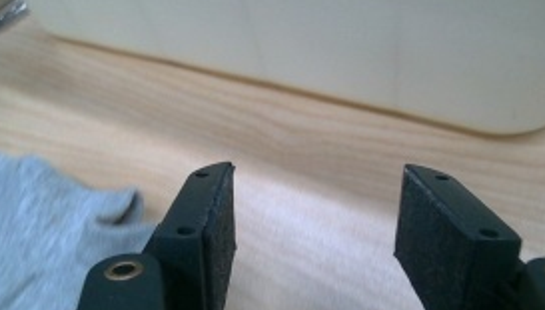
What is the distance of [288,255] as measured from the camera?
0.138 m

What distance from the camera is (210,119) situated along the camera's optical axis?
0.621ft

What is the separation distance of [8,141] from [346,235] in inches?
6.51

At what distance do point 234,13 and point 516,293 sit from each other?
13.7 cm

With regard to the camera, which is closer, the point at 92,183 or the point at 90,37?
the point at 92,183

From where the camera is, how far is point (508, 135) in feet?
0.487

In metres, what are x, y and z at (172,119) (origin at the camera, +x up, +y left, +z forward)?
(0.016, 0.044, 0.194)

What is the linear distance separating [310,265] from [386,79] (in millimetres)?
71

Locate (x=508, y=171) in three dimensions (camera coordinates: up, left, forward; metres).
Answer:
(-0.005, -0.079, 0.144)

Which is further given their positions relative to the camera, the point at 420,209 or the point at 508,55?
the point at 508,55

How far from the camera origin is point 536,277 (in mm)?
59

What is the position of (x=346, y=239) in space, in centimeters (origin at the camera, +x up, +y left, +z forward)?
(-2.7, -2.4, 13.8)

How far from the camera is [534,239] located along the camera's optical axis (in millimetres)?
126

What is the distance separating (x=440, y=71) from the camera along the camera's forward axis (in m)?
0.141

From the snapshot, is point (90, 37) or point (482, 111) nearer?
point (482, 111)

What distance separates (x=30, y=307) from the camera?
14.2cm

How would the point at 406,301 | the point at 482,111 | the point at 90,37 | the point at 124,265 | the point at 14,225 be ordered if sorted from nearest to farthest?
1. the point at 124,265
2. the point at 406,301
3. the point at 482,111
4. the point at 14,225
5. the point at 90,37

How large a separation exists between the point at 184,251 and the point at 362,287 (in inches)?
2.94

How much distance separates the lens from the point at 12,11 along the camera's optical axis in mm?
289

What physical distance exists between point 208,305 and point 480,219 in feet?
0.153

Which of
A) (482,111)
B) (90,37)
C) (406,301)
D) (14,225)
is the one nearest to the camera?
(406,301)

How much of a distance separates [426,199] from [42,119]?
194mm

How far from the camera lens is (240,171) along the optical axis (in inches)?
6.54
